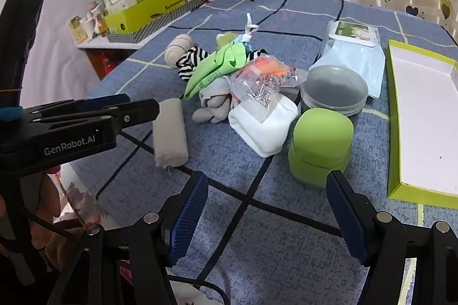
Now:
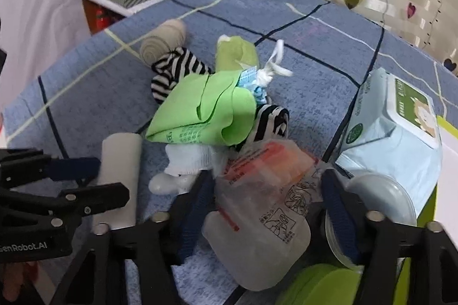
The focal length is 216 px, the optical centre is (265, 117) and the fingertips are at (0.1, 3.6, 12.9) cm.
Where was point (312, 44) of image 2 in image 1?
[284, 26]
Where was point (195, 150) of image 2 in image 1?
[217, 81]
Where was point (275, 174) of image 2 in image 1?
[260, 69]
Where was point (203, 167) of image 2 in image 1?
[224, 91]
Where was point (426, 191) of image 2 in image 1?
[377, 75]
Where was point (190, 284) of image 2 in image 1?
[228, 172]
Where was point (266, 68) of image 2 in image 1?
[247, 31]
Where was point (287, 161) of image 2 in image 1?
[266, 62]
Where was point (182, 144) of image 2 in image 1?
[209, 83]
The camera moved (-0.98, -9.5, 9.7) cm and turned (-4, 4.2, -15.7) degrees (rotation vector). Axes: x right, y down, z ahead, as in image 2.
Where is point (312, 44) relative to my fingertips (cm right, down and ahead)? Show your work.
Same point in image 1: (284, 26)
Lens distortion: too large to triangulate
Depth ≈ 33.3 cm
Right of the camera ≈ 7.6 cm
Down from the camera ≈ -12.1 cm
Offset = (right, down, depth) − fingertips = (7.6, -12.1, 33.3) − (0.1, 3.6, 12.9) = (7.5, -15.7, 20.4) cm
Between the fingers? no
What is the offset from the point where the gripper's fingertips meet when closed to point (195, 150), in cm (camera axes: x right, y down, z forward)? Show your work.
Same point in image 1: (217, 81)
Lens distortion: small
Without the rotation = (217, 81) rotated by (4, -4.2, 15.7) degrees = (213, 50)
Parallax in y = 50 − 150 = -100 px
Pixels from centre = 50 − 117 = -67 px
Depth = (focal length × move down − pixels from centre × move ahead) / parallax = (216 × (-9.5) − (-67) × 9.7) / (-100) = (-2052 − (-649.9)) / (-100) = -1402.1 / (-100) = 14.0 cm
Right of the camera ≈ -4.8 cm
Down from the camera ≈ 2.2 cm
Offset = (right, down, depth) − fingertips = (-4.8, 2.2, 14.0) − (0.1, 3.6, 12.9) = (-4.9, -1.4, 1.1) cm
Between the fingers? maybe
